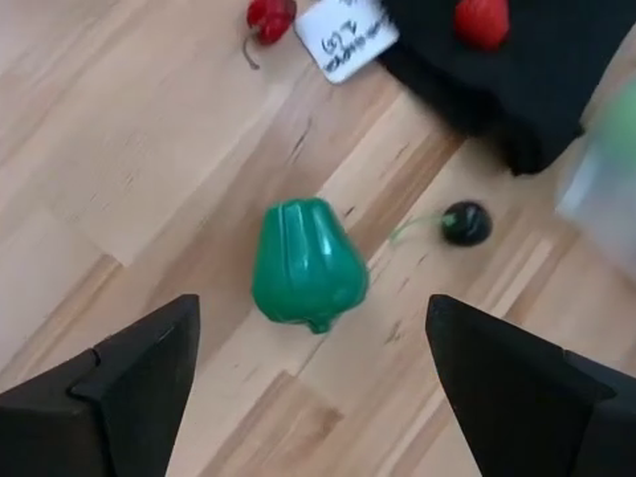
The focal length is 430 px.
between the black cloth at [512, 93] and the green pepper at [312, 273], the one closer to the fingertips is the green pepper.
In the image, the sideways direction away from the white tag at [347, 32] for the gripper is left.
Vertical direction in the photo, the green pepper at [312, 273] to the white tag at [347, 32]: up.
